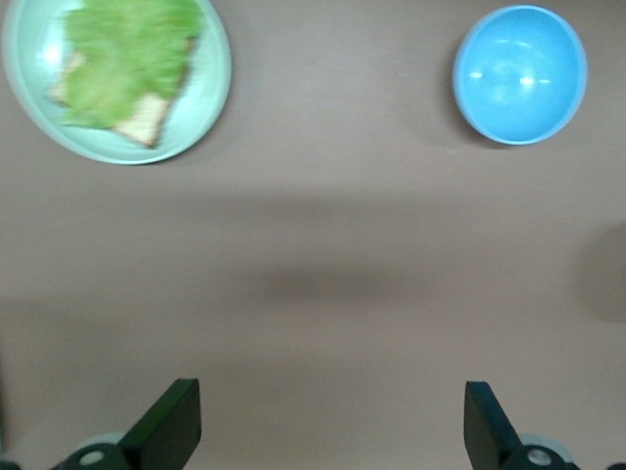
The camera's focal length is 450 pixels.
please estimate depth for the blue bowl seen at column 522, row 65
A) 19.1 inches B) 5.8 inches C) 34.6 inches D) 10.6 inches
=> A) 19.1 inches
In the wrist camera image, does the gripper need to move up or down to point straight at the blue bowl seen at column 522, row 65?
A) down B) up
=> B) up
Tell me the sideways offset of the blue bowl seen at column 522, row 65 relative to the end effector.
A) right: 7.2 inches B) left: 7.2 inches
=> A) right: 7.2 inches
